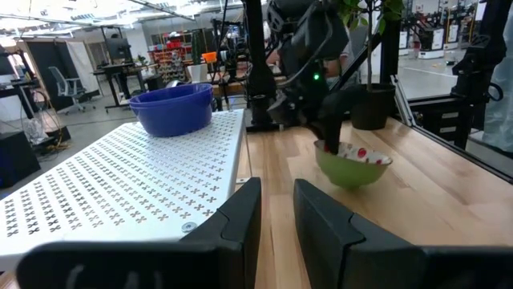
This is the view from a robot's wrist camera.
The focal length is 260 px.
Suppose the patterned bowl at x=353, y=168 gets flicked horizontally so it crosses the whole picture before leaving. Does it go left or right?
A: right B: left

B

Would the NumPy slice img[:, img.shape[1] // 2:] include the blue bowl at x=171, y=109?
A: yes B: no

B

